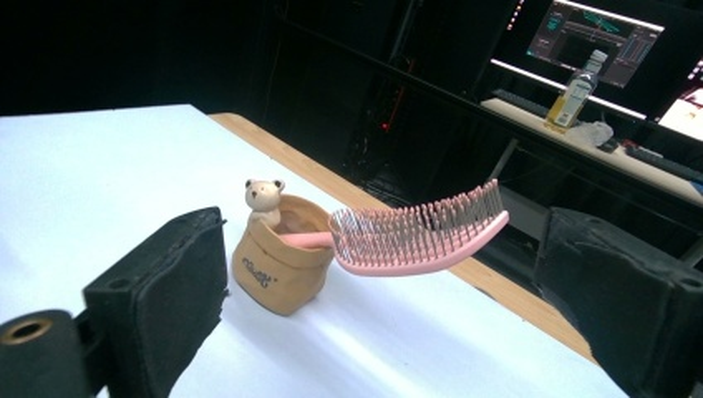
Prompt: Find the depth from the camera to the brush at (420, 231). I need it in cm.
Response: 22.6 centimetres

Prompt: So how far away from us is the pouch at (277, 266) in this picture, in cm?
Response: 28.2 centimetres

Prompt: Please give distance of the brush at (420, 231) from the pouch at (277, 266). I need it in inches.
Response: 4.7 inches

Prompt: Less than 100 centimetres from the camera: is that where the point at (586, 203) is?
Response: No

